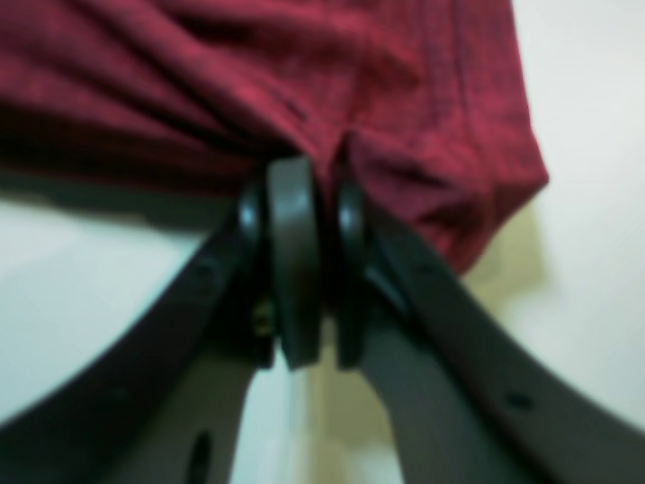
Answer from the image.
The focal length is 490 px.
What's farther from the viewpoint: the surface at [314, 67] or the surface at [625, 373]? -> surface at [625, 373]
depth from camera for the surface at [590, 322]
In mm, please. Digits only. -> 148
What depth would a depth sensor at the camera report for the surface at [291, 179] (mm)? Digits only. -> 95
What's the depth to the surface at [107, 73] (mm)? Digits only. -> 109
